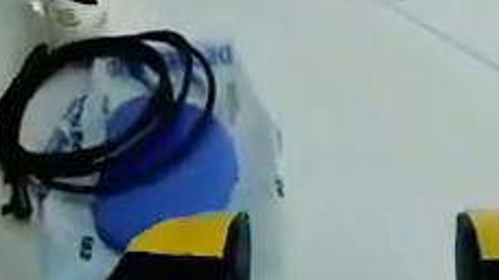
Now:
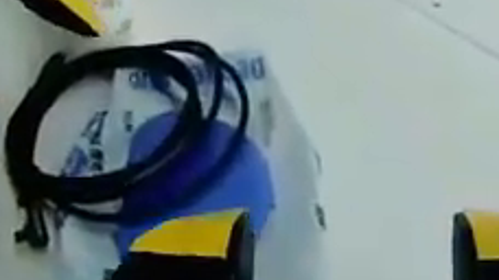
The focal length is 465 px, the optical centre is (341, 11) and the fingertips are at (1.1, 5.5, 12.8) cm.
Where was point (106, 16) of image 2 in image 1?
[87, 8]
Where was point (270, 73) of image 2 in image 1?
[237, 59]
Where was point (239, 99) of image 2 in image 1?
[207, 83]
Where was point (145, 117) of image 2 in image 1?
[120, 101]
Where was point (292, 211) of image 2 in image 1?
[253, 183]
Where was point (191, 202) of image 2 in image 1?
[161, 176]
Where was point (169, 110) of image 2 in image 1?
[142, 94]
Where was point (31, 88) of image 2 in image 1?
[16, 77]
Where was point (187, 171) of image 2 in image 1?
[158, 148]
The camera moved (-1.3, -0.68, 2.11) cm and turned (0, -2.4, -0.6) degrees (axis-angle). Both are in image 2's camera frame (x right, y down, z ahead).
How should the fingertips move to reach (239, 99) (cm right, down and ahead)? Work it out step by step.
Match in image 1: (207, 83)
Lens distortion: small
Corrected for the turn = (207, 83) rotated by (0, 2.4, 0.6) degrees = (227, 81)
Disparity in y = 81 - 99 = -18 px
Pixels from centre = 81 - 11 = 70 px
Depth = (focal length × move down - pixels from centre × move ahead) / disparity = (465 × (-0.68) - 70 × 2.11) / (-18) = (-316.2 - 147.7) / (-18) = -463.9 / (-18) = 25.8 cm
Right of the camera ≈ -5.8 cm
Down from the camera ≈ 5.0 cm
Offset = (right, down, depth) - fingertips = (-5.8, 5.0, 25.8) - (1.1, 5.5, 12.8) = (-6.9, -0.5, 13.0) cm
Between the fingers? no
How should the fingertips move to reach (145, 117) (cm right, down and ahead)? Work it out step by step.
Match in image 1: (120, 101)
Lens distortion: significant, but it mostly cancels in the depth
Corrected for the turn = (120, 101) rotated by (0, 2.4, 0.6) degrees = (143, 97)
Disparity in y = 97 - 117 = -20 px
Pixels from centre = 97 - 11 = 86 px
Depth = (focal length × move down - pixels from centre × move ahead) / disparity = (465 × (-0.68) - 86 × 2.11) / (-20) = (-316.2 - 181.46) / (-20) = -497.66 / (-20) = 24.9 cm
Right of the camera ≈ -11.4 cm
Down from the camera ≈ 6.2 cm
Offset = (right, down, depth) - fingertips = (-11.4, 6.2, 24.9) - (1.1, 5.5, 12.8) = (-12.5, 0.7, 12.1) cm
Between the fingers? no
